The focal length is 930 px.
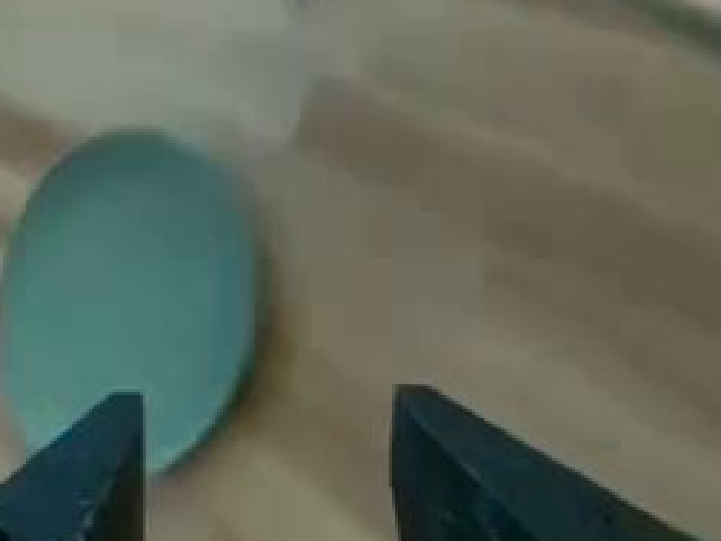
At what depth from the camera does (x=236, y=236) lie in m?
0.445

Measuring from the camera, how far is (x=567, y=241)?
37.8cm

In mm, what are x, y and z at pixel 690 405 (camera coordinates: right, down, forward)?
(112, 47, 350)

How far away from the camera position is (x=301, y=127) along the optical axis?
44.7cm

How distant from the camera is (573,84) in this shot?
1.261 feet

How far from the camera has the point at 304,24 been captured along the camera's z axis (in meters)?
0.454

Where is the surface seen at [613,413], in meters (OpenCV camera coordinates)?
(0.089, 0.052, 0.361)

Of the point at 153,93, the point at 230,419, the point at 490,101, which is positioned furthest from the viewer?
the point at 153,93

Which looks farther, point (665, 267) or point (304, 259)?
point (304, 259)

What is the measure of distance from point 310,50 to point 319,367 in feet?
0.500

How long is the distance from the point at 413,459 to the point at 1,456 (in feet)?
1.615

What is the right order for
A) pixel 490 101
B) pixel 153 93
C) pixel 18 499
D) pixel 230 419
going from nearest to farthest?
pixel 18 499 → pixel 490 101 → pixel 230 419 → pixel 153 93

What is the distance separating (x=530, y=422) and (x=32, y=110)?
14.05 inches

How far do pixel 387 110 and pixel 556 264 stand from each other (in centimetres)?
10.4

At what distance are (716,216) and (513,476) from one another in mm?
293

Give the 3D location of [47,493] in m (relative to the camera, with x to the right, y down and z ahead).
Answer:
(-0.026, 0.018, 0.072)

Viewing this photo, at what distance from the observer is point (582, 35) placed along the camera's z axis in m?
0.385

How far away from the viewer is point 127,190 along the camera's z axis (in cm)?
49.7

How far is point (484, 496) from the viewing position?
8.1 centimetres

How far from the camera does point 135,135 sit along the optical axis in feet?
1.570

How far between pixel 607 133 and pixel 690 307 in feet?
0.237

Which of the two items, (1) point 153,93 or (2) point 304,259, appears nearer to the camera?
(2) point 304,259

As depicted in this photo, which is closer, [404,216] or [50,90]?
[404,216]
